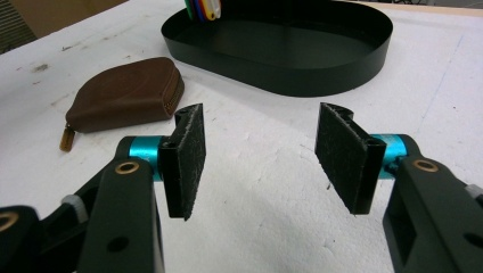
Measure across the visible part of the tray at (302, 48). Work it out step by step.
Actual span ≈ 24.4 cm
Edges: (169, 48), (386, 48)
Span in the image = 386 - 169 = 217 px
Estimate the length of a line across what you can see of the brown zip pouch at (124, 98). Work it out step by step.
Actual span ≈ 11.4 cm
Edges: (66, 117), (181, 80)
Span in the image = sqrt((181 - 66)^2 + (117 - 80)^2) = 121 px
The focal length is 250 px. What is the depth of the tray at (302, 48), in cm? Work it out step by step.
Depth = focal length * actual span / span in the image = 250 * 24.4 / 217 = 28.1 cm
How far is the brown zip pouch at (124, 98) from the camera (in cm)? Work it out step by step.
Depth = focal length * actual span / span in the image = 250 * 11.4 / 121 = 23.6 cm
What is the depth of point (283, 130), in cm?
20.2
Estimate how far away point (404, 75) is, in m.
0.224
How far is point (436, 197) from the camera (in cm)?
6.1
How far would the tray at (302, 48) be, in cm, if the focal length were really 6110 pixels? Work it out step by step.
Depth = focal length * actual span / span in the image = 6110 * 24.4 / 217 = 687.0 cm
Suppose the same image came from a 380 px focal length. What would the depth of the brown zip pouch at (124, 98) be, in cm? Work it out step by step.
Depth = focal length * actual span / span in the image = 380 * 11.4 / 121 = 35.8 cm
